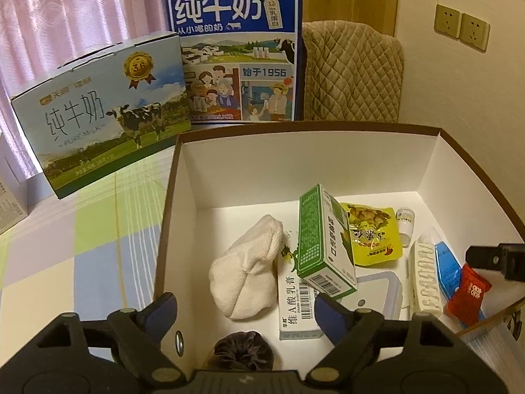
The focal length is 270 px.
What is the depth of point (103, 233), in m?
0.34
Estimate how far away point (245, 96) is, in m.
0.46
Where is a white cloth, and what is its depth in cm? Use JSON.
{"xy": [242, 278], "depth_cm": 23.5}
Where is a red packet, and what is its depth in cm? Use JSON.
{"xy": [464, 305], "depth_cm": 21.3}
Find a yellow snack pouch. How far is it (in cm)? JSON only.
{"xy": [375, 238], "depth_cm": 29.6}
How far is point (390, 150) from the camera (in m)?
0.30
